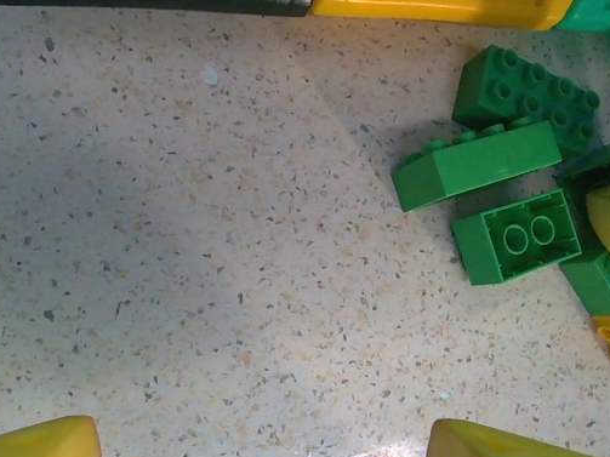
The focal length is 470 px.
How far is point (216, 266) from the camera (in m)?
0.192
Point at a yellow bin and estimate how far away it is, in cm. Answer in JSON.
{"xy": [507, 4], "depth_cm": 20.0}
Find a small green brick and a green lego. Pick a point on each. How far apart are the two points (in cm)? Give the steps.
Small green brick: pixel (502, 89), depth ~ 21.3 cm
Green lego: pixel (489, 156), depth ~ 19.4 cm
Gap in the image plane ~ 3.9 cm
Depth gap = 21.3 - 19.4 = 1.9 cm
Total distance = sqrt(gap in the image plane**2 + depth gap**2) = sqrt(3.9**2 + 1.9**2) = 4.3 cm
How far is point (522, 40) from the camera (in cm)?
24.5
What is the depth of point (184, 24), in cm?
19.8
